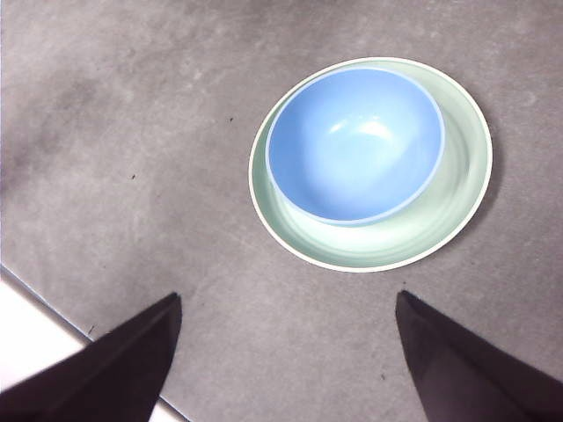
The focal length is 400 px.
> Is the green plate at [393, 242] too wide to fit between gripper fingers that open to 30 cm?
no
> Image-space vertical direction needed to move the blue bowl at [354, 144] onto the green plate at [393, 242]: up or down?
down
